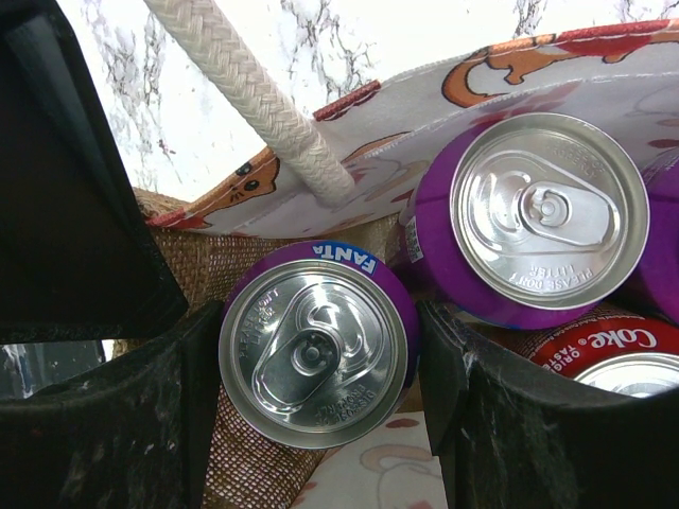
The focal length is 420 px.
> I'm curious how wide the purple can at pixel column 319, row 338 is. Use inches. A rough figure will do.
2 in
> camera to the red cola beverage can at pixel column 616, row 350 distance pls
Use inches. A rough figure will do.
4 in
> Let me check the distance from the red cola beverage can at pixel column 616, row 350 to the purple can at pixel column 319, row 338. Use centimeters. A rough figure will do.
8 cm
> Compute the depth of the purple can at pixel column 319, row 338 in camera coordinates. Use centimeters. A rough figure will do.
12 cm
